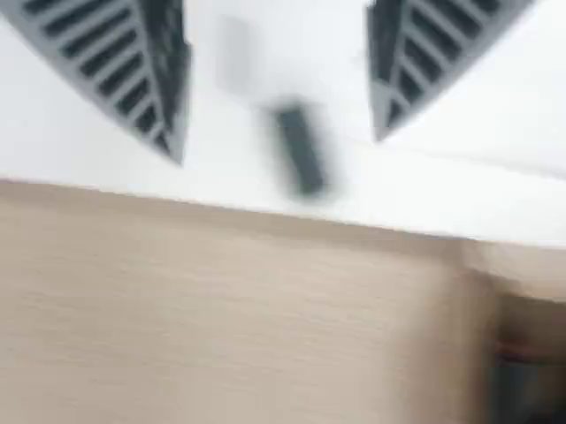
Estimate the extra distance from the camera to the spot at [13, 57] compared with the spot at [539, 154]. The gap is 4.5 cm.
How far apart, point to point, are the spot at [192, 166] and the spot at [539, 154]? Straight line: 24.6 cm.
Kindly provide the distance between the spot at [239, 98] and the spot at [470, 171]. About 17.6 cm apart.
How far back from the lens is the spot at [239, 98]? About 30.2 cm from the camera.
